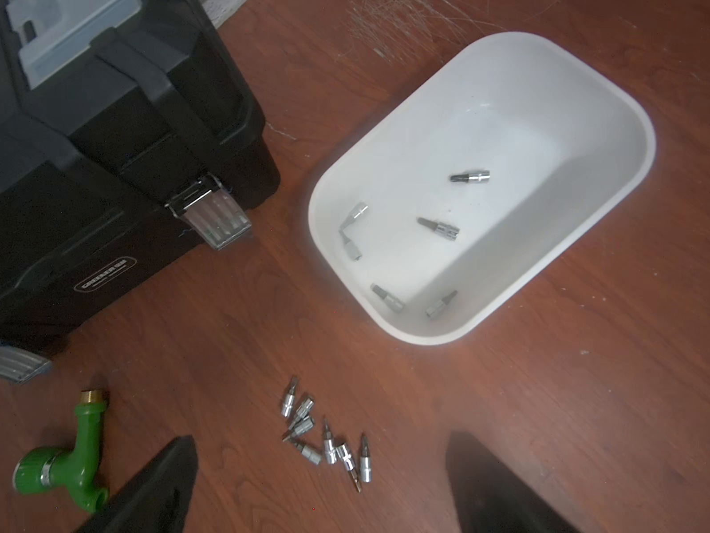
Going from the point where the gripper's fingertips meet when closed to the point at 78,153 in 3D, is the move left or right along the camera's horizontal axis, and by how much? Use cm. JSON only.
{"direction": "left", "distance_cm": 16.0}

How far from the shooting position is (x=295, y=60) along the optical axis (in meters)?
0.378

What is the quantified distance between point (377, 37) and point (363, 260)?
10.22 inches

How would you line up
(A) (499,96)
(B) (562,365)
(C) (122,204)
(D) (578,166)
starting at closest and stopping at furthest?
(C) (122,204)
(B) (562,365)
(D) (578,166)
(A) (499,96)

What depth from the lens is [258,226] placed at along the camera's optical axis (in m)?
0.328

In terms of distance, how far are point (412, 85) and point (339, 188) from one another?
0.160m

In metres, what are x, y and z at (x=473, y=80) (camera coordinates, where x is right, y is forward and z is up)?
(0.118, 0.326, 0.178)

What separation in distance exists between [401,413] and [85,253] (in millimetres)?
298

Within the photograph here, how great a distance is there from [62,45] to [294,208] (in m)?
0.205

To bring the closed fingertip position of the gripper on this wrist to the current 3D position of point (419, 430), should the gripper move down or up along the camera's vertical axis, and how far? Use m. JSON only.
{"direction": "down", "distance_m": 0.084}

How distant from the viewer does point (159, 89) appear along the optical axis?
169mm

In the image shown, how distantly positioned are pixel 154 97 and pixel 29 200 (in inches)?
4.15

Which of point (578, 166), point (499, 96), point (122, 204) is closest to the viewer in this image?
point (122, 204)

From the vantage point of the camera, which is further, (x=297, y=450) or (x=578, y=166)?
(x=578, y=166)

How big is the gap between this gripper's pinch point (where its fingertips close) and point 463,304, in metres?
0.204

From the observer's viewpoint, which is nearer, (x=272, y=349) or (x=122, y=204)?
(x=122, y=204)

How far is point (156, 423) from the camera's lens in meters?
0.287

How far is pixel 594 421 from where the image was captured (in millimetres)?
261

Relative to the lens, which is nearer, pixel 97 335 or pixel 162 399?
pixel 162 399

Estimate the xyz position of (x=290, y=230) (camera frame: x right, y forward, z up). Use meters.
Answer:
(-0.072, 0.323, 0.036)

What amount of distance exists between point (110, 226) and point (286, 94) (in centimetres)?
24.9

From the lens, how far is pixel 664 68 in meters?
0.323

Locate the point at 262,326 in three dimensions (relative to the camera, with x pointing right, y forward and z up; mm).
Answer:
(-98, 302, -59)

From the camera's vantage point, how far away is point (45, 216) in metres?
0.185

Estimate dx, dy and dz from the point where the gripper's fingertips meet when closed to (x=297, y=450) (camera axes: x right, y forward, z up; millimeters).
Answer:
(-45, 180, -109)

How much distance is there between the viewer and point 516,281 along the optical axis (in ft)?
0.742

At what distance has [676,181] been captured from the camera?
29.9 cm
